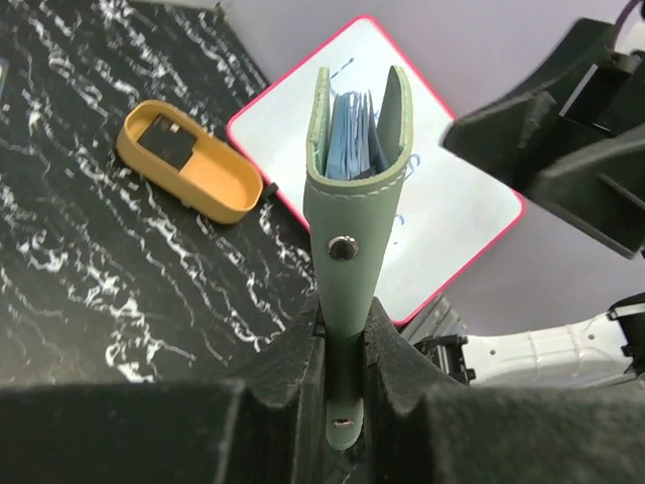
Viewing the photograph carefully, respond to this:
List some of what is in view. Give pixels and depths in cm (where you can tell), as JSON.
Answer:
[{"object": "whiteboard", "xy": [453, 222], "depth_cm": 69.2}, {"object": "tan tray", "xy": [216, 180]}]

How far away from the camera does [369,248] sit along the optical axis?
0.095 m

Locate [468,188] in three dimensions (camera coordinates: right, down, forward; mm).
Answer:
(237, -87, 693)

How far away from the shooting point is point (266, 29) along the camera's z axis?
896 mm

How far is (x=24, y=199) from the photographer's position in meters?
0.465

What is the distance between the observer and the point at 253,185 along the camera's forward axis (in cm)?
64.9

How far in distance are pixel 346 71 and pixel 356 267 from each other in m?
0.650

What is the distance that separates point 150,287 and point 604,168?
45.8 cm

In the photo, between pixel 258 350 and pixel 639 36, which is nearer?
pixel 639 36

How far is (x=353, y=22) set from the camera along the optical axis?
686 millimetres

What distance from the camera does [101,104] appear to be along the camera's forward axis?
58.8cm

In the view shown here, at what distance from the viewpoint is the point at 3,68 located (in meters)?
0.512

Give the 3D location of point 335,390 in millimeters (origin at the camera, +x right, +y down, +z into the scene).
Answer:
(4, 42, 124)

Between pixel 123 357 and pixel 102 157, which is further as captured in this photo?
pixel 102 157

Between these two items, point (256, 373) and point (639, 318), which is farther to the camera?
point (639, 318)

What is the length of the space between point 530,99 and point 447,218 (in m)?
0.485

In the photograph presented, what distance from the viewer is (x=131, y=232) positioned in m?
0.522

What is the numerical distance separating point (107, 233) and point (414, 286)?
43.9 cm
